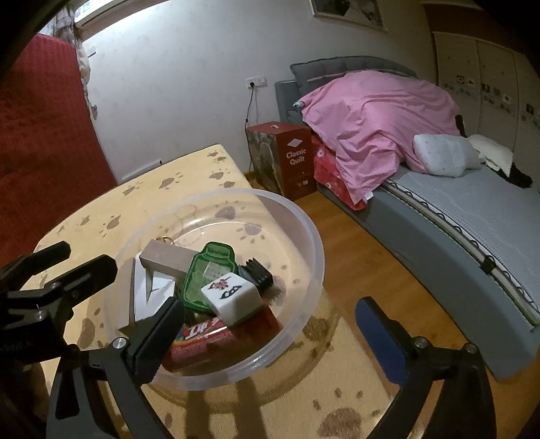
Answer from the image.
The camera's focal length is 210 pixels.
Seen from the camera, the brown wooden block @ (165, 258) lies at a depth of 18.0 centimetres.
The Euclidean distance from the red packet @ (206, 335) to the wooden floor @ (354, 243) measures 112.5 centimetres.
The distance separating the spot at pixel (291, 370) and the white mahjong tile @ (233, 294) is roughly 7.2 centimetres.
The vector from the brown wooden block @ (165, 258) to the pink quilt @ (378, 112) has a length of 111.3 centimetres.
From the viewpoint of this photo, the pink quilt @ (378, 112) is 86.1 centimetres away.
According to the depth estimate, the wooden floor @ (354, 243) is 111.5 centimetres from the camera.
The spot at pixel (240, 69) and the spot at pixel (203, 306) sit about 182.7 centimetres from each other.
